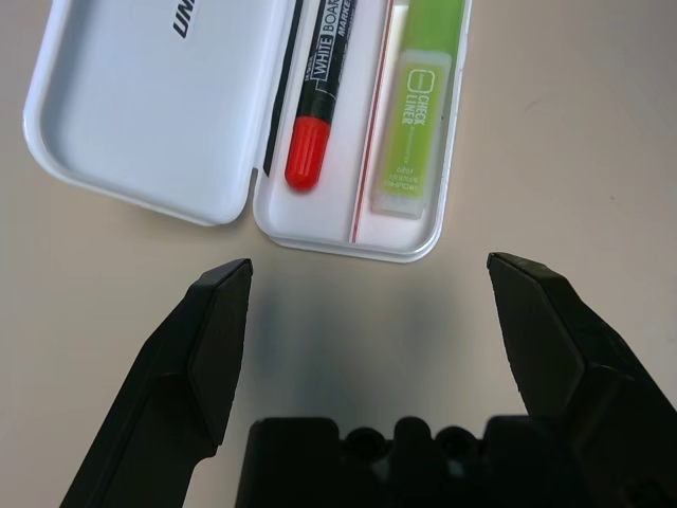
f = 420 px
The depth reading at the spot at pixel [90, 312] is 204mm.
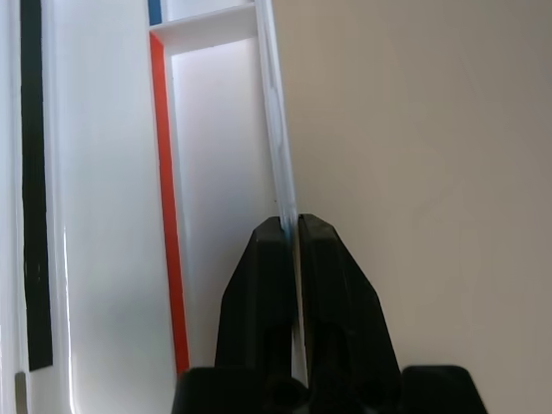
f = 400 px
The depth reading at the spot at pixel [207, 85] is 145mm.
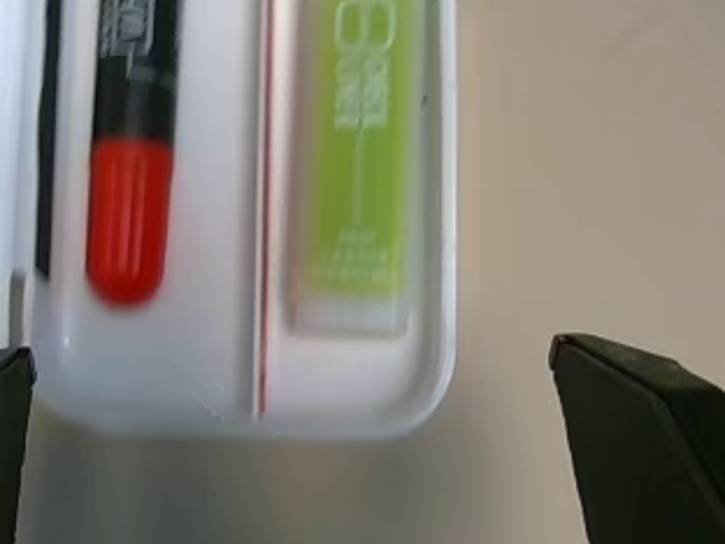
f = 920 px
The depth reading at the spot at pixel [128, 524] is 181mm.
